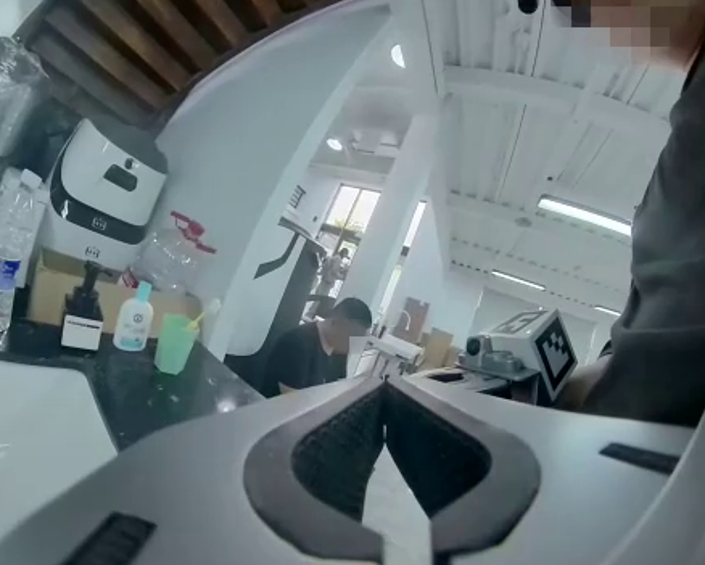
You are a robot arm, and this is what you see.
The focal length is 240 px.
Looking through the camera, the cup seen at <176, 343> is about 37 cm away.
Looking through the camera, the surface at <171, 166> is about 126 cm away.
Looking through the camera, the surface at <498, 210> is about 277 cm away.
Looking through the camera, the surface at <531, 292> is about 361 cm away.
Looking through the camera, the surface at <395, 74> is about 176 cm away.
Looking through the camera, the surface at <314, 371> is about 113 cm away.
